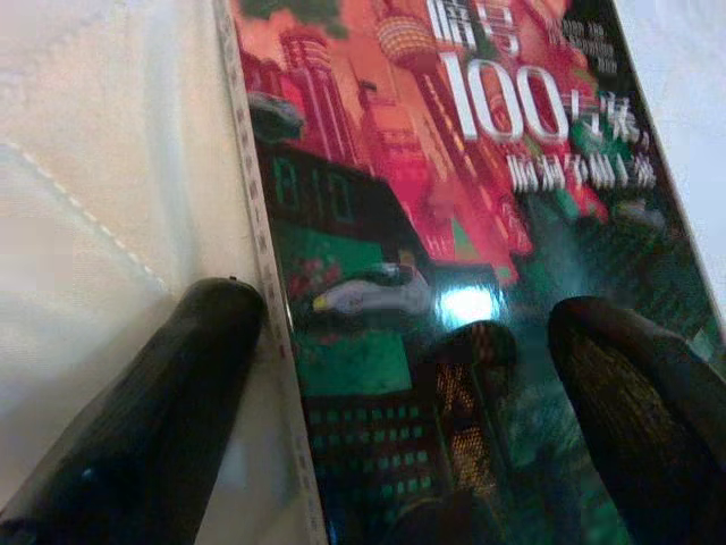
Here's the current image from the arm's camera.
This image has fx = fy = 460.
Which is at a greater distance from the camera, point 551,28 or point 424,235? Answer: point 551,28
What distance is point 458,87 from the camera at, in centimetres? Answer: 12.3
camera to point 371,480 distance pls
Measure in centimetres. Answer: 8.8
What's the straight distance from point 458,87 over to point 424,235, in centimetres? Answer: 4.4
distance camera point 531,309
Measure in centimetres. Answer: 11.6
